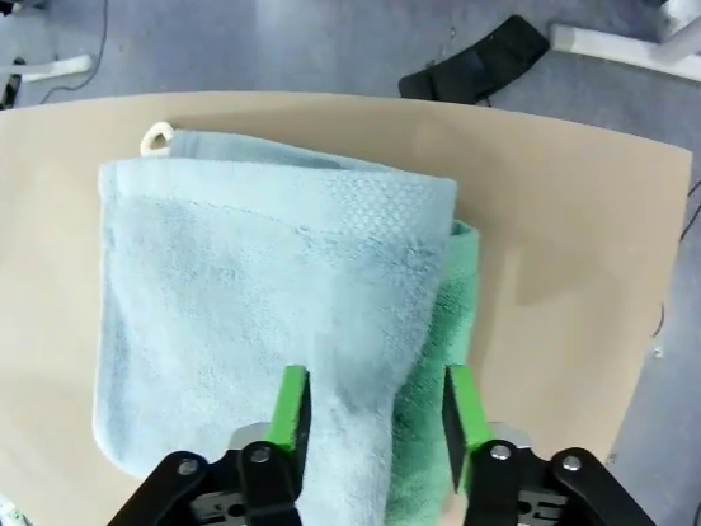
Going straight from the surface at (376, 365) to the surface at (231, 313) covers 0.066 m.
The surface at (144, 327) is more remote from the camera than the surface at (376, 365) by 0.046 m.
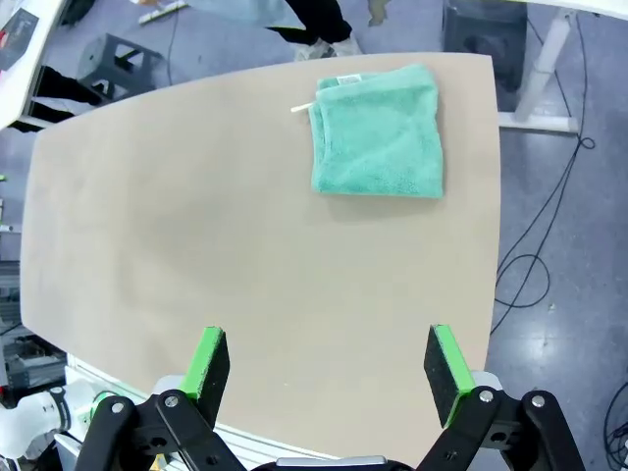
Going straight from the surface at (33, 151) to the surface at (417, 58) covers 1.084 m.
